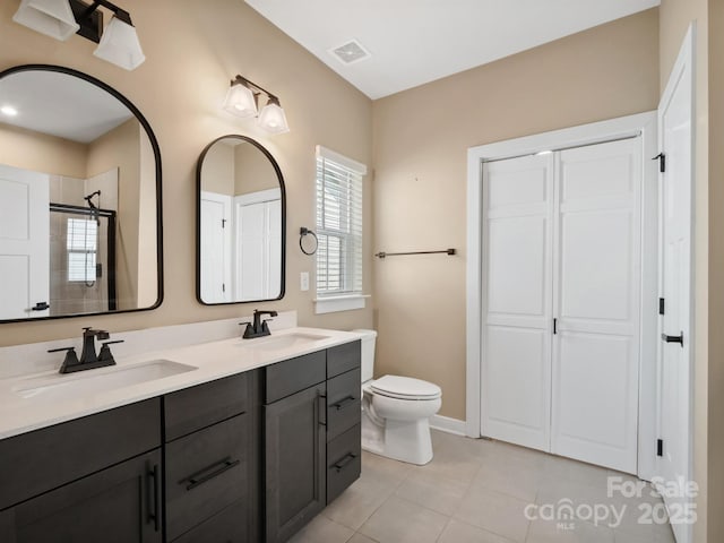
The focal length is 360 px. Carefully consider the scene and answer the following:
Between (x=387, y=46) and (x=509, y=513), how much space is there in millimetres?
2846

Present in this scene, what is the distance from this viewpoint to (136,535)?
3.39ft

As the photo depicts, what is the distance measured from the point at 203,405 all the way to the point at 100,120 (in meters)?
1.19

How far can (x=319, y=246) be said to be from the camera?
256 cm

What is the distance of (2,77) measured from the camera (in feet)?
3.96

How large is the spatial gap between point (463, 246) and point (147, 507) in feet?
7.53

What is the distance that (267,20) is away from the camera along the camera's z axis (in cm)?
215

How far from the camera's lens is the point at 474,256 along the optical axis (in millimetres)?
2602

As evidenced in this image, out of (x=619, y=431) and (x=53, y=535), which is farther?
(x=619, y=431)

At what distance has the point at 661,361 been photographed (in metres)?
1.97

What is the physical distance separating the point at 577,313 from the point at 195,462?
7.49 feet

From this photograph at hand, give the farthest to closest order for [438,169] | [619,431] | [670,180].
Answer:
[438,169] > [619,431] > [670,180]

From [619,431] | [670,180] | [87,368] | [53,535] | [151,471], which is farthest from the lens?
[619,431]

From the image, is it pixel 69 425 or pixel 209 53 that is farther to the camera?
pixel 209 53

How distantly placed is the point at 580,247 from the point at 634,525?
150 cm

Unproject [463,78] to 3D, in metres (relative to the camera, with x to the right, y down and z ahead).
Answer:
(0.76, -1.44, 2.69)

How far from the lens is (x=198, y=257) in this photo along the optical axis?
5.79 feet

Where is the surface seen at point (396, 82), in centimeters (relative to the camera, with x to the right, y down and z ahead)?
(27, -149, 283)

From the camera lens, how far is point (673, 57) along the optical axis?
1693 millimetres

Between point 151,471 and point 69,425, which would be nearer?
point 69,425

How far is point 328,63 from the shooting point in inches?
102

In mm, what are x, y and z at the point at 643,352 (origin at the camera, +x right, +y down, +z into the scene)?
(1626, 468, 2080)

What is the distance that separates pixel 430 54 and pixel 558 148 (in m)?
1.08
